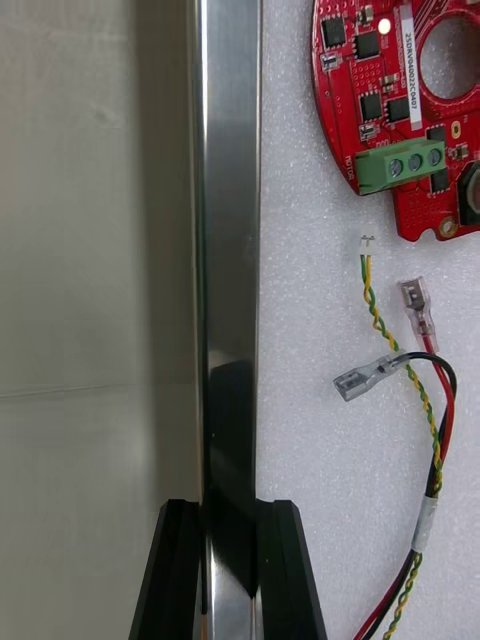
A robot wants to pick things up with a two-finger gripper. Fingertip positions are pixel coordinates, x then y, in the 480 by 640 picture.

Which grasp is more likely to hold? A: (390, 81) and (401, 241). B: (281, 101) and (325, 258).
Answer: A

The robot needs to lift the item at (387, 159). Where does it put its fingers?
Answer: [[393, 105], [407, 217]]

